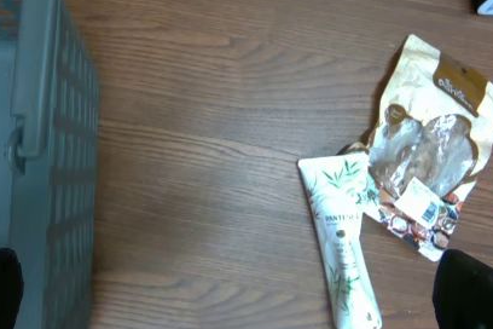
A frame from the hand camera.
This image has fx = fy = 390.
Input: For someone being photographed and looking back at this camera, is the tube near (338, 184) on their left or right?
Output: left
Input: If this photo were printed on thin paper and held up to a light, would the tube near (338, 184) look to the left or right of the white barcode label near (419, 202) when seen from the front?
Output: left
